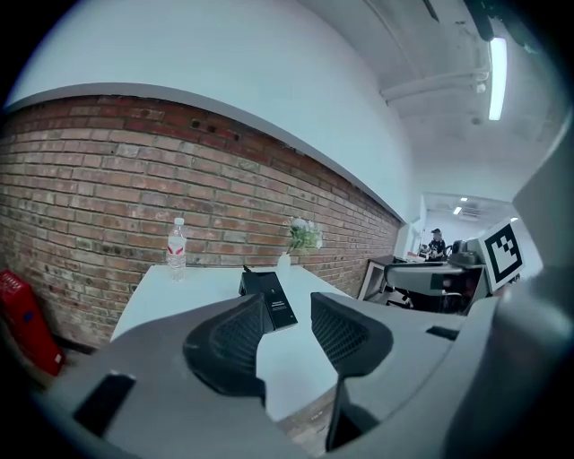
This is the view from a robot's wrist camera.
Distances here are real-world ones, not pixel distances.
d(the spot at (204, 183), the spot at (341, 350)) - 0.657 metres
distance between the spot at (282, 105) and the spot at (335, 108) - 0.435 metres
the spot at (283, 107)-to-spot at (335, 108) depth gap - 0.176 metres
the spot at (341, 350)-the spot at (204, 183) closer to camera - the spot at (341, 350)
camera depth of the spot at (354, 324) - 0.061 metres
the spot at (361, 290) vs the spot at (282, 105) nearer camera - the spot at (282, 105)
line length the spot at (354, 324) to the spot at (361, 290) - 1.927 metres
